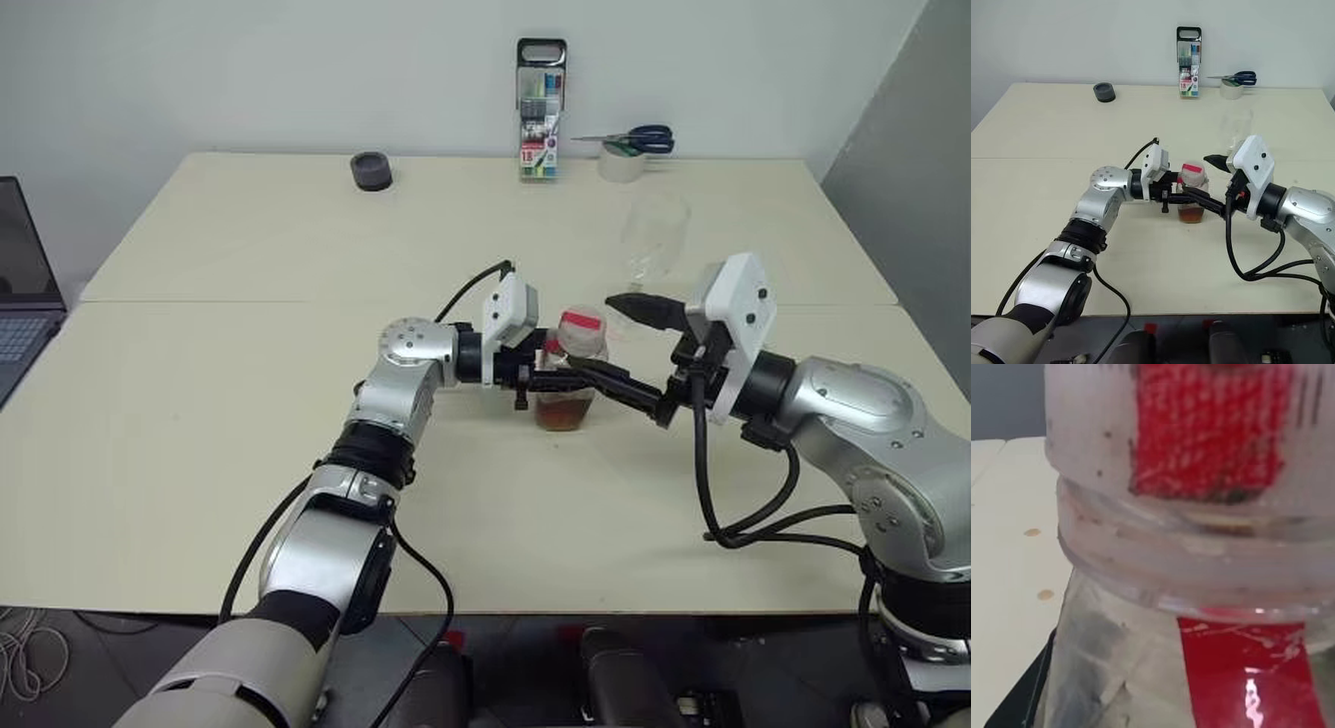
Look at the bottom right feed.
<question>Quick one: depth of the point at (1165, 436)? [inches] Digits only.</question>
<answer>2.5</answer>
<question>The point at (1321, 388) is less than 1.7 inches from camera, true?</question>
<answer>No</answer>
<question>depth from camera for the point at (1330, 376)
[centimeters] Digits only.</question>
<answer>5.8</answer>
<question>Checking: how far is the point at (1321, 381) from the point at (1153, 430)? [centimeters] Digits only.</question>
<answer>2.1</answer>
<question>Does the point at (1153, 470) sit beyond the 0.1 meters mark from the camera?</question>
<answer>No</answer>
